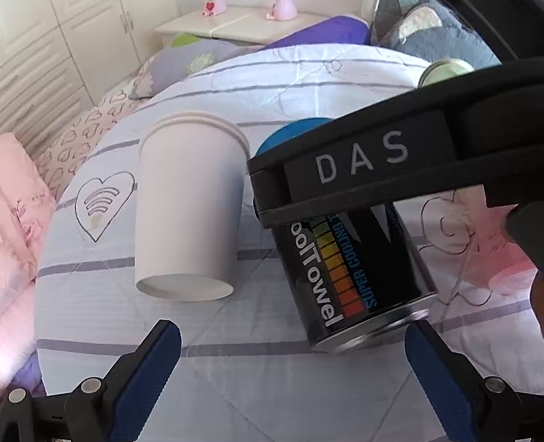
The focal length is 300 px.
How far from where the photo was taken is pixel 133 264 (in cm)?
18.1

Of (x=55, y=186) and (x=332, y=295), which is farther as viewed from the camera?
(x=55, y=186)

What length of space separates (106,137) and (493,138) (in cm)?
32.7

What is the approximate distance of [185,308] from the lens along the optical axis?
0.531 ft

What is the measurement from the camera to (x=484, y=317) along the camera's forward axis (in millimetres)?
140

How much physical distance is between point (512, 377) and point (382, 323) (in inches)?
4.42

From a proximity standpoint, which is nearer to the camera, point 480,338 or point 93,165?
point 480,338

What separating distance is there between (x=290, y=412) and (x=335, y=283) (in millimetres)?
74

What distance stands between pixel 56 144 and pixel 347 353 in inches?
56.69

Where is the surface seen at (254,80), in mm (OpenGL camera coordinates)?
(-21, 155, -302)

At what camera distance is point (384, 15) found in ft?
2.450

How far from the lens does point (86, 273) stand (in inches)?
7.09

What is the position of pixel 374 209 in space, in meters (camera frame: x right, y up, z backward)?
(0.042, 0.005, -0.119)

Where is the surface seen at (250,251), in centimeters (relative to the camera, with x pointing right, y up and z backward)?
(-1.3, -1.9, -18.0)

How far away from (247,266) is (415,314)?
0.099 metres

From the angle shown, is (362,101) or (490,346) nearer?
(490,346)

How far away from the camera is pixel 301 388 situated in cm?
13.2

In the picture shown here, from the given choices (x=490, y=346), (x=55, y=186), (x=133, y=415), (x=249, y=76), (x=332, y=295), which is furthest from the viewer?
(x=55, y=186)

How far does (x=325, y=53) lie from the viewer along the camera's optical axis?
1.093 feet

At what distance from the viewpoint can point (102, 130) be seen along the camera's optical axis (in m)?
1.047

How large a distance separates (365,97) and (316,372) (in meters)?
0.252

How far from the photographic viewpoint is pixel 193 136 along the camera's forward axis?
6.03 inches

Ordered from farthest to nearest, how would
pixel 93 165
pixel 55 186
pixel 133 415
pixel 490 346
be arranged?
pixel 55 186
pixel 93 165
pixel 490 346
pixel 133 415
